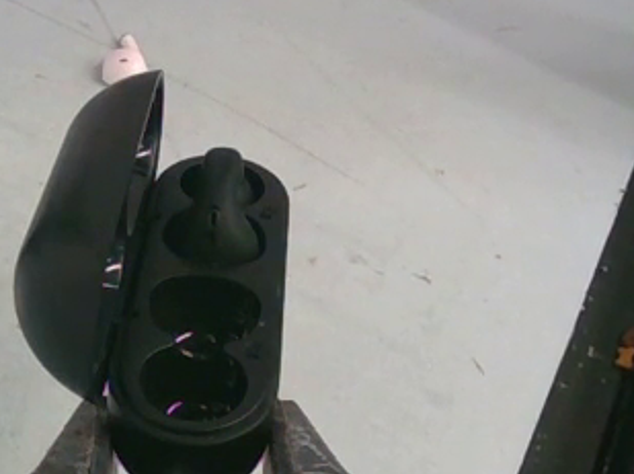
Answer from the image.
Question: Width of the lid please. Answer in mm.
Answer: Roughly 14 mm.

